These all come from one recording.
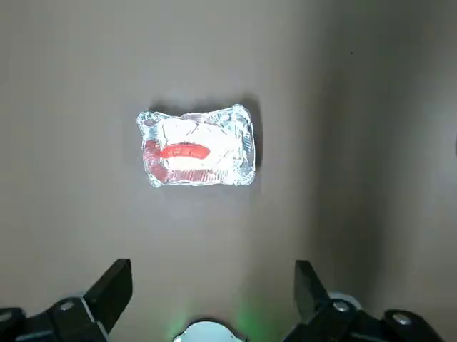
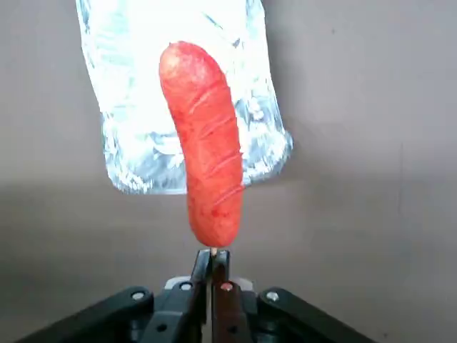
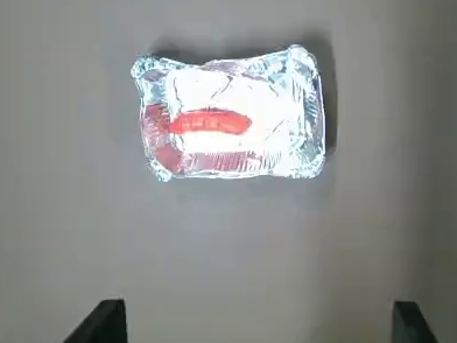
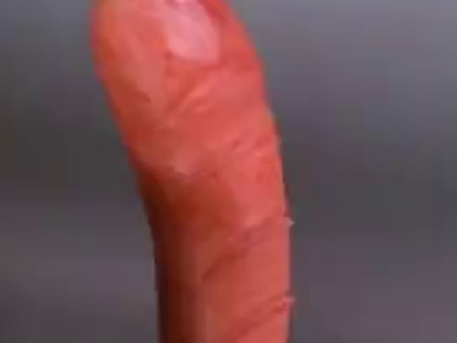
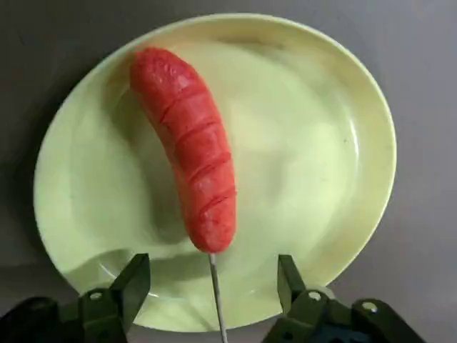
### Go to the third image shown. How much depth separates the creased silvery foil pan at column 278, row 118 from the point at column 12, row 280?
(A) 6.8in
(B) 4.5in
(A)

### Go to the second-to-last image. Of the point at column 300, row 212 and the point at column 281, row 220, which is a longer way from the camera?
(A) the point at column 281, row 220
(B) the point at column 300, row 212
(B)

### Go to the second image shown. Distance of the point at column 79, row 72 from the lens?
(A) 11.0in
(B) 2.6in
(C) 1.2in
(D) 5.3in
(A)

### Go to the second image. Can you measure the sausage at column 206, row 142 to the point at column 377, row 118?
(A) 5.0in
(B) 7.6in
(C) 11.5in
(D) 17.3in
(B)

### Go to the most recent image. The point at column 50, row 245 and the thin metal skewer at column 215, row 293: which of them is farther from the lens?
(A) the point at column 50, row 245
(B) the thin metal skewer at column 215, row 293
(B)

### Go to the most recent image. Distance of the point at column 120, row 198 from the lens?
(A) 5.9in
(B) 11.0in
(A)

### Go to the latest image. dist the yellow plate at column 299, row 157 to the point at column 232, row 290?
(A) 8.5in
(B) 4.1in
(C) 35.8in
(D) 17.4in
(B)

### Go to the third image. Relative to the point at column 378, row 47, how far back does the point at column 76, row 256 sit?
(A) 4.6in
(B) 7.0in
(B)

